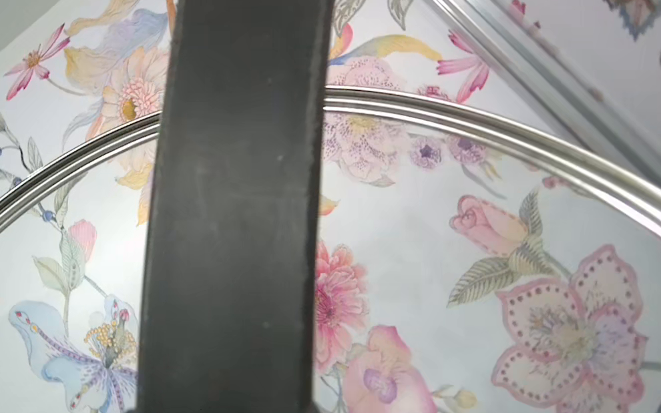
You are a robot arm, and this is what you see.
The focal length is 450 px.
> For this image, determine the depth of the point at 63,64. Use metres. Tell me briefly.
I'd estimate 0.512 metres.
> For this image, determine the depth of the point at 591,33. Use metres. Tell me briefly.
I'd estimate 0.467 metres.
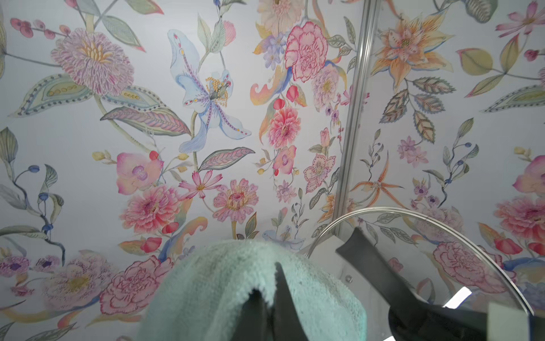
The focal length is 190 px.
> For this image, determine the depth of the point at 283,238. Use metres. Tell me briefly.
I'd estimate 0.751 metres.
> For this image, determine the depth of the point at 359,30. Use metres. Tell me briefly.
I'd estimate 0.652 metres.
